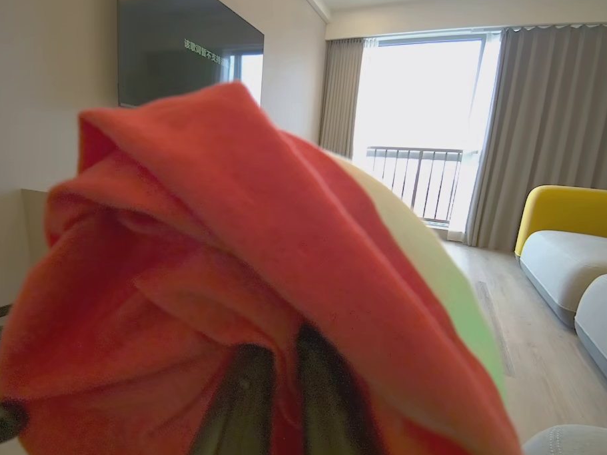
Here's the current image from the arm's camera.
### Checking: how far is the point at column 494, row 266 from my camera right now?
244 centimetres

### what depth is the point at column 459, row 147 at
321 centimetres

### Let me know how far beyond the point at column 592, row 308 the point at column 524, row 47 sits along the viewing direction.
151 centimetres

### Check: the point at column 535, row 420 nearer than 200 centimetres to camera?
Yes

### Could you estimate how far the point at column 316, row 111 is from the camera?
339 centimetres

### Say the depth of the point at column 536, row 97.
279 centimetres

